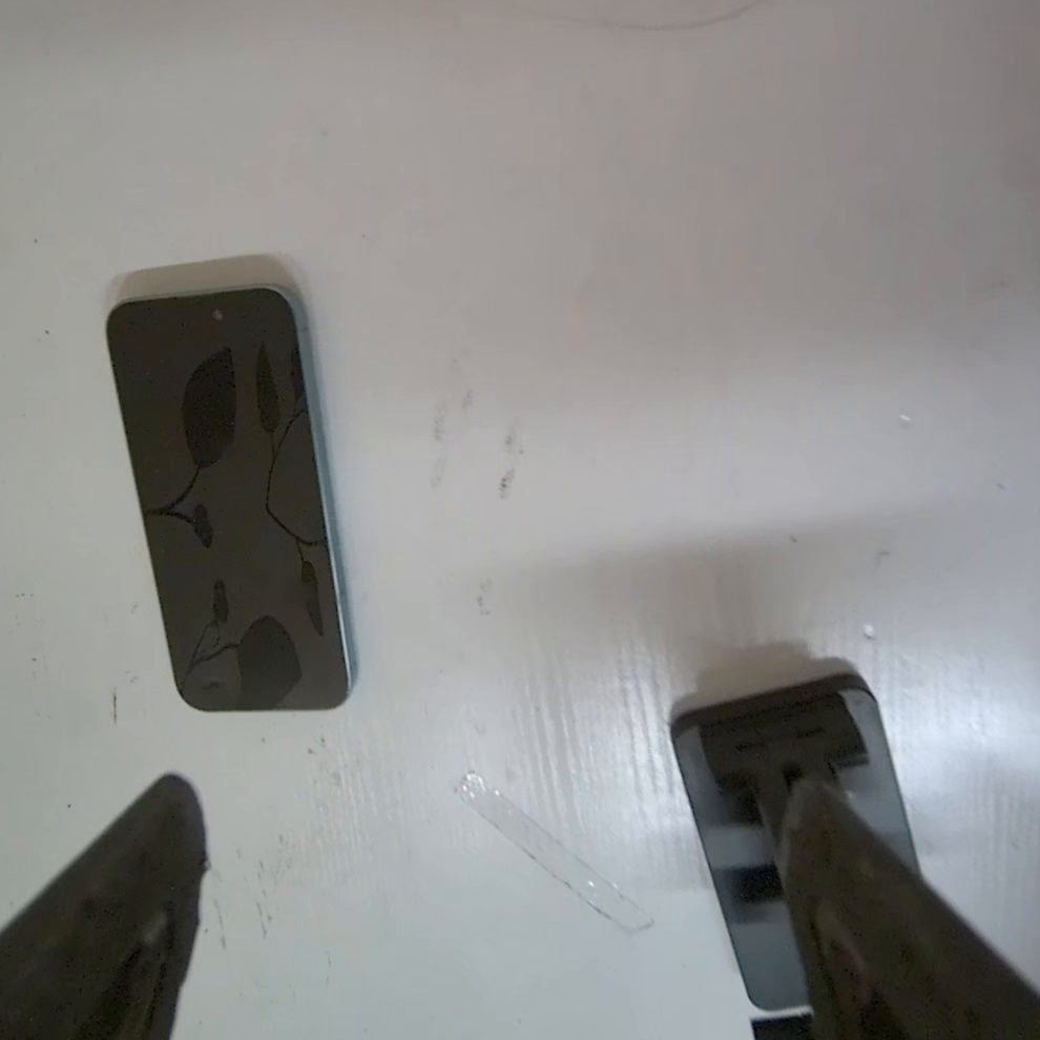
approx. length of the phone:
14.5 centimetres
